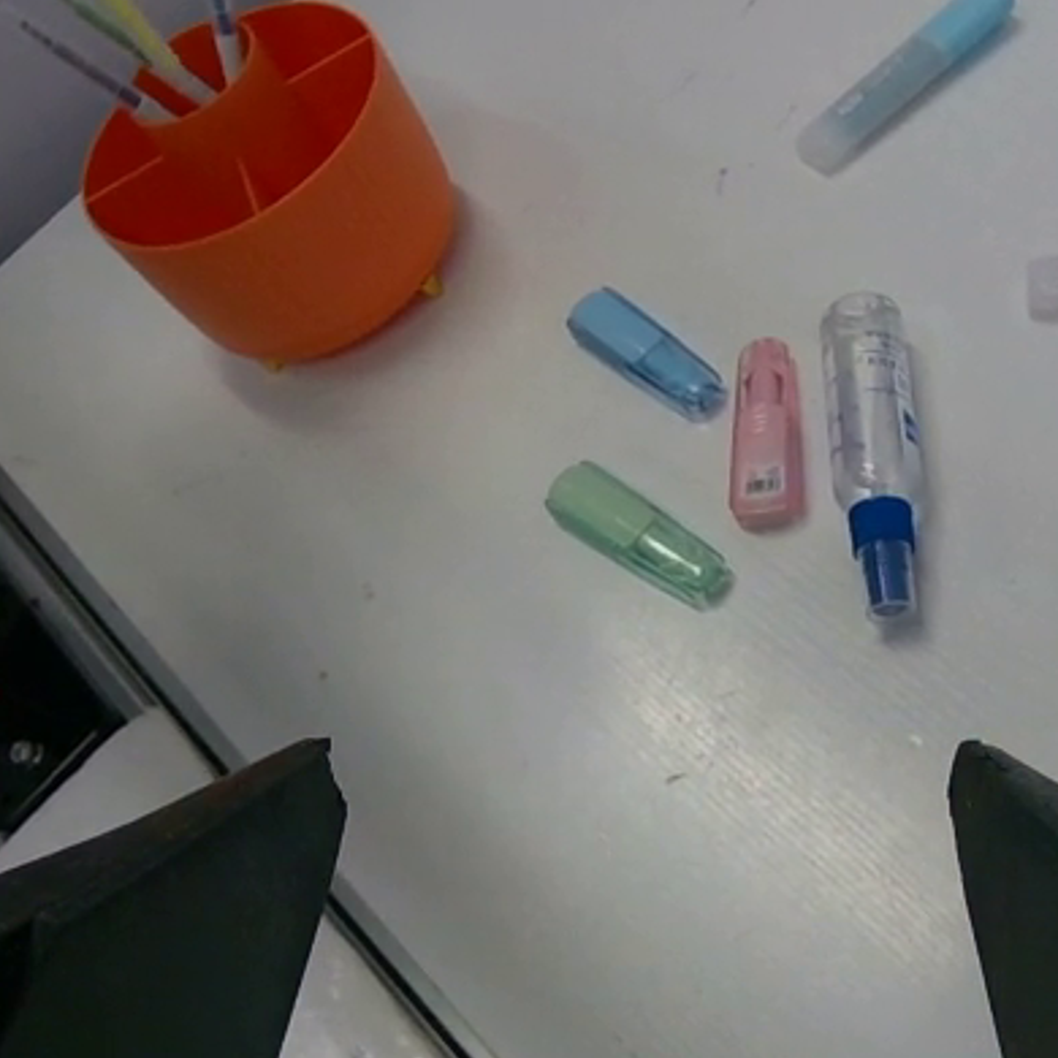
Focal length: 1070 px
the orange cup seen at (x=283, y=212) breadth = 14 centimeters
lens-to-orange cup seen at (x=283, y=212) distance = 42 centimeters
